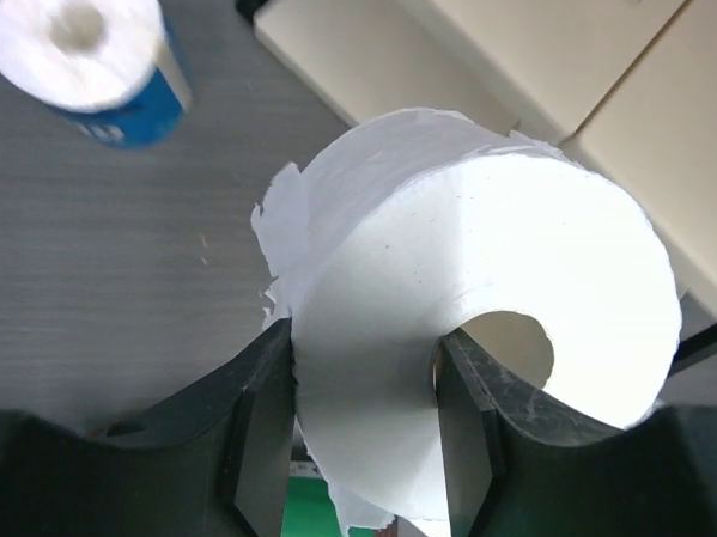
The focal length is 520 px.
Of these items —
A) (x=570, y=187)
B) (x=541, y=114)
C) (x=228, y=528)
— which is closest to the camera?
(x=228, y=528)

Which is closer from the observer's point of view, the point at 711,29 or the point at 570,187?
the point at 570,187

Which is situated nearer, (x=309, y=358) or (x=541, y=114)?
(x=309, y=358)

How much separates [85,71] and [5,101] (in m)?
0.144

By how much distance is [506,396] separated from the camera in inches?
3.46

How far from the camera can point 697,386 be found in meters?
0.521

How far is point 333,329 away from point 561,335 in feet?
0.205

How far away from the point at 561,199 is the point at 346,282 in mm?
57

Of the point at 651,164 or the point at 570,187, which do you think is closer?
the point at 570,187

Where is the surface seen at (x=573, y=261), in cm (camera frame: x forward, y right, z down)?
(13.1, 5.6, -0.2)

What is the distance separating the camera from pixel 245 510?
0.282ft

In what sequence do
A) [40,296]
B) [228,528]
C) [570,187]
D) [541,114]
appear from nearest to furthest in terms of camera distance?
[228,528], [570,187], [541,114], [40,296]

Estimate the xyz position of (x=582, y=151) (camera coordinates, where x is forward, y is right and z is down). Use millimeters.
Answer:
(262, 116, -61)

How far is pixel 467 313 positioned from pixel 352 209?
4.0 centimetres

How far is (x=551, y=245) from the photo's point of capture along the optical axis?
12.9 cm

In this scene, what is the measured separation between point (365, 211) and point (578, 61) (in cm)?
20.4

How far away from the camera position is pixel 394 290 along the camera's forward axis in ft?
0.416

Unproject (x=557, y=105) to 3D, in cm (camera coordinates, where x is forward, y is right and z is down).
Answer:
(25.9, 10.2, -8.3)

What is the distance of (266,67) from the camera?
47.1 cm

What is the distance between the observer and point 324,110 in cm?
47.7

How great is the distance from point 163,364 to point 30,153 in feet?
0.687

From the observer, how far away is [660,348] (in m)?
0.145

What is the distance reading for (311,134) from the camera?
1.557 ft
